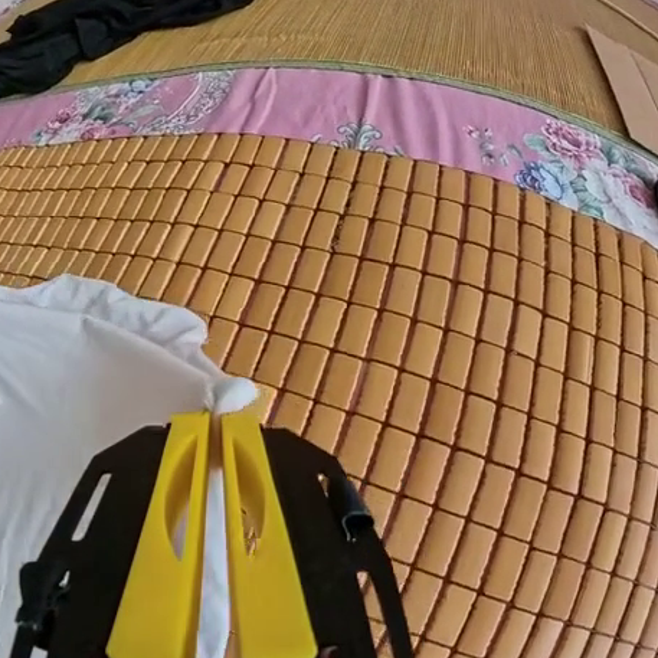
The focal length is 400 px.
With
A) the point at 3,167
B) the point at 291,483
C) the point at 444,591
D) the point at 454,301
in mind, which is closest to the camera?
the point at 291,483

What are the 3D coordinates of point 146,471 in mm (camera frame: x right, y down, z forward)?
(-41, 32, 80)

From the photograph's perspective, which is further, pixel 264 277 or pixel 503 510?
pixel 264 277

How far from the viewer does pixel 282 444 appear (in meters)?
0.10

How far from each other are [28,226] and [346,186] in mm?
306

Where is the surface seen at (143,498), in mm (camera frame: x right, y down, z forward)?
(-38, 35, 72)

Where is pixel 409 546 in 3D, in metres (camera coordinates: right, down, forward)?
(0.050, 0.114, 0.202)

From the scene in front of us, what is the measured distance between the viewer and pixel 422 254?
0.28 metres

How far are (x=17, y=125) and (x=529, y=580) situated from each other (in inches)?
28.42

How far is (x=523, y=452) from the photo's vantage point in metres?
0.22

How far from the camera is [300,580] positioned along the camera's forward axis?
63 millimetres

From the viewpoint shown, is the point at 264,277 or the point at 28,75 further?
the point at 28,75

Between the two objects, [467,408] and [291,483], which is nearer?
[291,483]

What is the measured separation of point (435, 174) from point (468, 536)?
25.4 cm

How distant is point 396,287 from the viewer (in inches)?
10.66

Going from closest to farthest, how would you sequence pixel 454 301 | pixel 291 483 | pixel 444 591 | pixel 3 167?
1. pixel 291 483
2. pixel 444 591
3. pixel 454 301
4. pixel 3 167

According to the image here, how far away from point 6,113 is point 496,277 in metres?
0.68

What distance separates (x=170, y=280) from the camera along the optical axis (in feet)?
0.92

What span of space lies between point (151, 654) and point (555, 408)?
25.4cm

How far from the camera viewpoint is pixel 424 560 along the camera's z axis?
7.82 inches

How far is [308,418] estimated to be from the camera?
9.20 inches

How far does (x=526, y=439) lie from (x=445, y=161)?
216 mm

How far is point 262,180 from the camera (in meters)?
0.32
